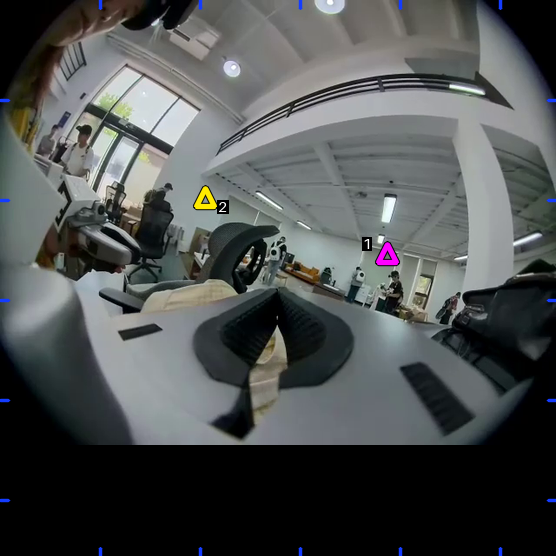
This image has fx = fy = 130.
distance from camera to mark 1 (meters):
4.75
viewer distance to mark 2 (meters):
4.14
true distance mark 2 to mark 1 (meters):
7.62
